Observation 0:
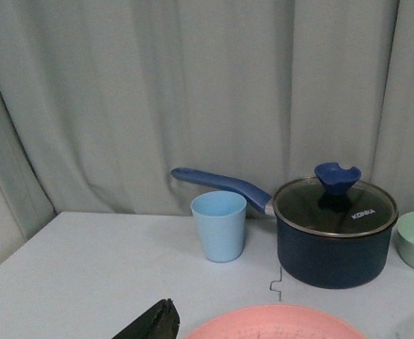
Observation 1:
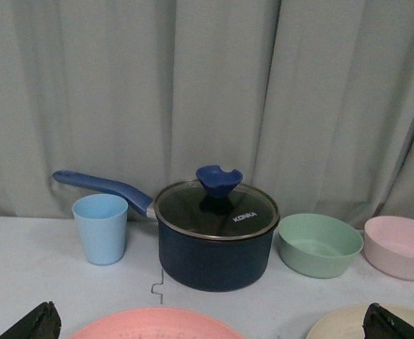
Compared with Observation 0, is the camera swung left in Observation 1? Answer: no
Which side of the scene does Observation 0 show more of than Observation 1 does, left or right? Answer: left
